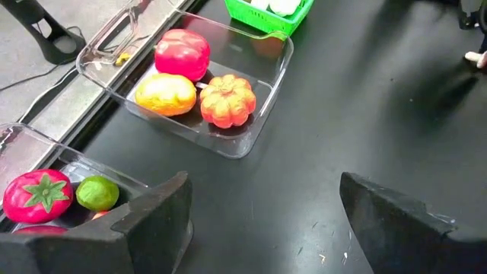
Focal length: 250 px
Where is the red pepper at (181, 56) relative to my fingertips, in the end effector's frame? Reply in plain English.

In gripper coordinates, the offset from the fingertips to the red pepper at (181, 56) is 10.7 centimeters left, 4.6 centimeters up and 28.9 centimeters forward.

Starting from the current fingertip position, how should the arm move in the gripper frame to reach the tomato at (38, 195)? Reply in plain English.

The tomato at (38, 195) is 26.1 centimeters left, 10.8 centimeters down and 15.6 centimeters forward.

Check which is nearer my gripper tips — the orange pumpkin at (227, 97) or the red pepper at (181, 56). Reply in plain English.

The answer is the orange pumpkin.

